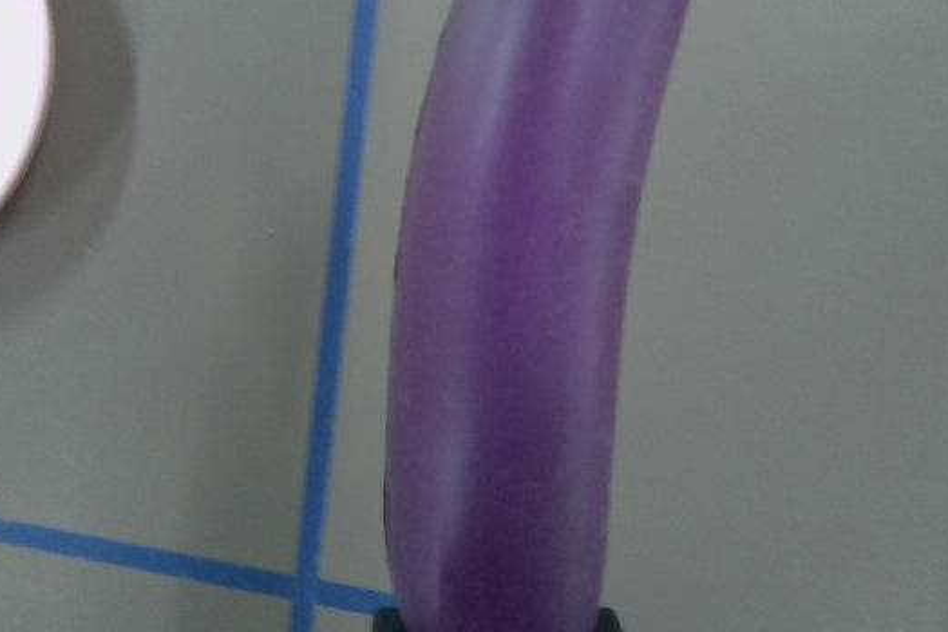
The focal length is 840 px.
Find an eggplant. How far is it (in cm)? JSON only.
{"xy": [554, 53], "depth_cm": 10.0}
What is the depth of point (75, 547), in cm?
36.4
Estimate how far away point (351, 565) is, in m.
0.342
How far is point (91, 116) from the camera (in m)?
0.368
